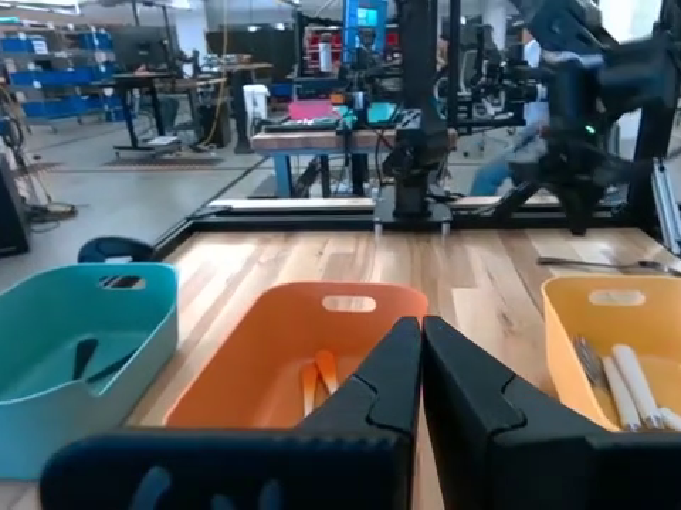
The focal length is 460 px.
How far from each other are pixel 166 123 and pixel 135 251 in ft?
16.674

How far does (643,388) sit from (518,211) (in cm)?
45.1

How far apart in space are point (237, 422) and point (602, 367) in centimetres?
30.9

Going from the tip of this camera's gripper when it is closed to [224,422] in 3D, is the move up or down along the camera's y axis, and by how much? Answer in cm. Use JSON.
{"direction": "down", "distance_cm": 9.7}

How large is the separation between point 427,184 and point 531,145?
0.228 m

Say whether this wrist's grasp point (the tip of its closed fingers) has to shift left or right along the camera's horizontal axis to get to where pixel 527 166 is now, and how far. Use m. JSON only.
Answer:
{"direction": "right", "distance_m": 0.199}

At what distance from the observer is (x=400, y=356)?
3.15 inches

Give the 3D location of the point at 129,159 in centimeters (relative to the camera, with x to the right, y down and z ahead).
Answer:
(-224.7, -102.8, 514.8)

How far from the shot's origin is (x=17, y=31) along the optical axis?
14.145 ft

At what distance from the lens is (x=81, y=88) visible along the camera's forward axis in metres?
4.701

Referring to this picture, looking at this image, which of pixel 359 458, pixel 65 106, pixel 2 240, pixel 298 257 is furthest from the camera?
pixel 65 106

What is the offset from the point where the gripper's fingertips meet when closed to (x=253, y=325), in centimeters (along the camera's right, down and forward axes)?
(-9.1, 3.8, 27.6)

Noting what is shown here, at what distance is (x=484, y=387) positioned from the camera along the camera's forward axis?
0.068 meters

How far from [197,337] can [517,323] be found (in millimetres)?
337

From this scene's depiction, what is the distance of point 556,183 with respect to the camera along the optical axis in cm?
53.0

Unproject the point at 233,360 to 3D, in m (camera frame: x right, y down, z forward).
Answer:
(-0.078, 0.078, 0.346)

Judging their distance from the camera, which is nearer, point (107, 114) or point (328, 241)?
point (328, 241)

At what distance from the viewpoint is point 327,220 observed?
2.555 ft

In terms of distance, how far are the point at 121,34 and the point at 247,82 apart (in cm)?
117.8

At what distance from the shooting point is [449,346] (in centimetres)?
8.4

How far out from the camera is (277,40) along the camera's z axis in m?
4.834

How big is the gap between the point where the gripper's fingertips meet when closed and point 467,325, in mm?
391

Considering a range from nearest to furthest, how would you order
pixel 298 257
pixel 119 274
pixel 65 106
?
pixel 119 274
pixel 298 257
pixel 65 106

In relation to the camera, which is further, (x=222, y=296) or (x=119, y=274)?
(x=222, y=296)

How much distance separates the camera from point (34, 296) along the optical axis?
465 millimetres

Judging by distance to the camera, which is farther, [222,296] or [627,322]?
[222,296]

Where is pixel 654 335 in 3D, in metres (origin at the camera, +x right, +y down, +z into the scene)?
(0.282, 0.072, 0.385)
